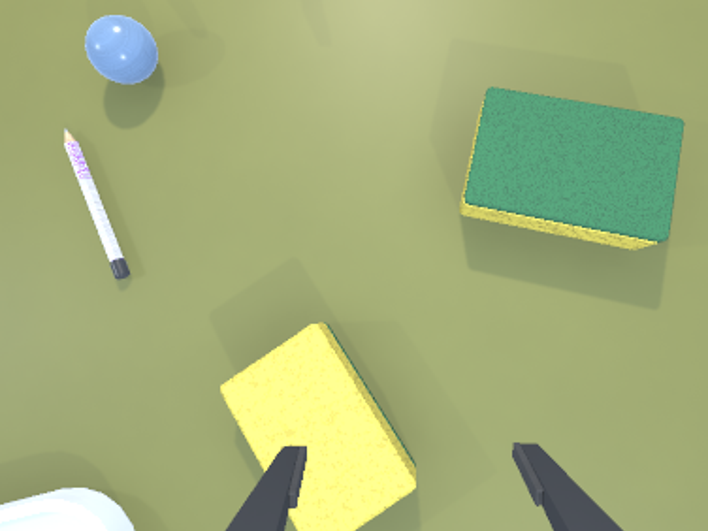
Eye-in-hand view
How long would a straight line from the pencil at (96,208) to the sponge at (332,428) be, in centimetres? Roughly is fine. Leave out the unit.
21
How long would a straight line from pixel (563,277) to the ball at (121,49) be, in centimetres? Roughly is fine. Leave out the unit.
31
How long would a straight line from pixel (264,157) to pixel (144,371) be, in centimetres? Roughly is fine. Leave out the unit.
16
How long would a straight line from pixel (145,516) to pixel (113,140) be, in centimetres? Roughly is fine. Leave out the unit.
24
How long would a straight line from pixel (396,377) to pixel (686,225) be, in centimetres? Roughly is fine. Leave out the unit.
20
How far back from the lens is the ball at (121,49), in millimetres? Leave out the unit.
287
